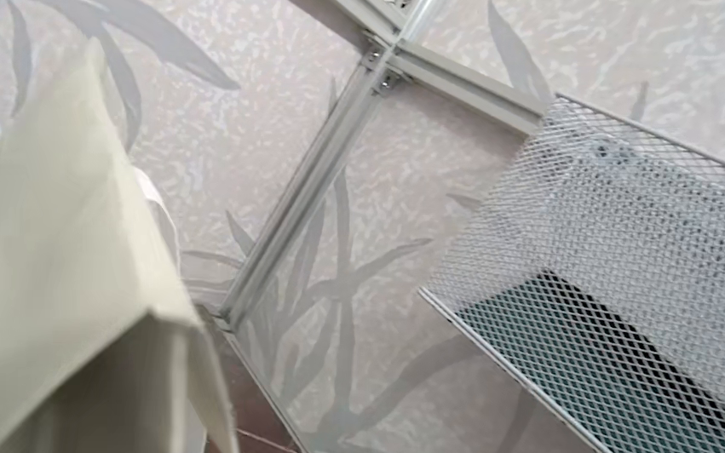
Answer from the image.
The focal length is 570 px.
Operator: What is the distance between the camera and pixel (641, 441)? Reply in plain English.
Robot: 42.1 cm or so.
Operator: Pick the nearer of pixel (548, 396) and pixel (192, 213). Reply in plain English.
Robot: Pixel (548, 396) is closest.
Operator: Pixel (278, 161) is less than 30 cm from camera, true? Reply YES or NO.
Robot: NO
